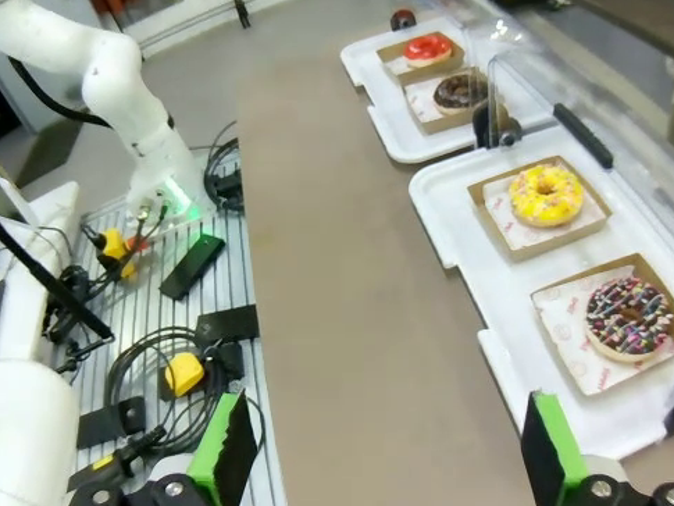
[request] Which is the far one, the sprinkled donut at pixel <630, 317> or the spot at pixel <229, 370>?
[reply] spot at pixel <229, 370>
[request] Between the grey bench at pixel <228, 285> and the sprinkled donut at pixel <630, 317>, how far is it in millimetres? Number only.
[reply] 674
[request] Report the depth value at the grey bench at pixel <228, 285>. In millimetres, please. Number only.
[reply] 905
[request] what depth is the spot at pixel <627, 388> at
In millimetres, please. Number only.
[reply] 428
